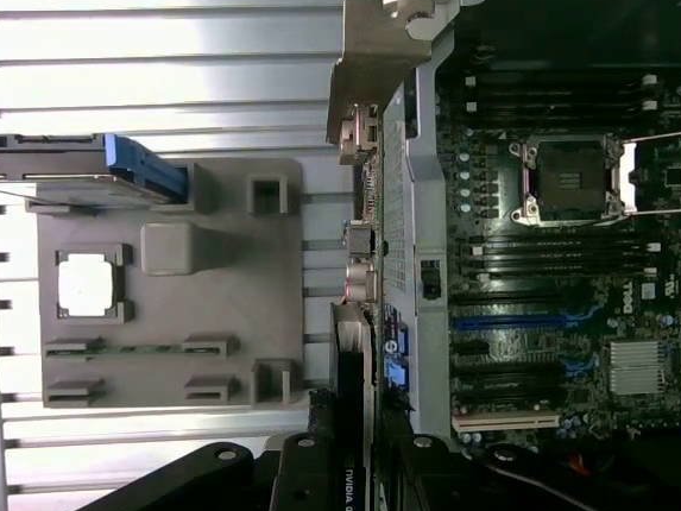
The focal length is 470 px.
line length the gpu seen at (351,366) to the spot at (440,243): 11.3 centimetres
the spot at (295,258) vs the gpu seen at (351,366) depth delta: 25.7 centimetres
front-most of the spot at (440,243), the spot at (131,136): the spot at (440,243)
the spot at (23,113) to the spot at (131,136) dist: 9.3 centimetres
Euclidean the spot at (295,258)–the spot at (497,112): 20.6 centimetres
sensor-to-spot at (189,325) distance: 39.2 centimetres
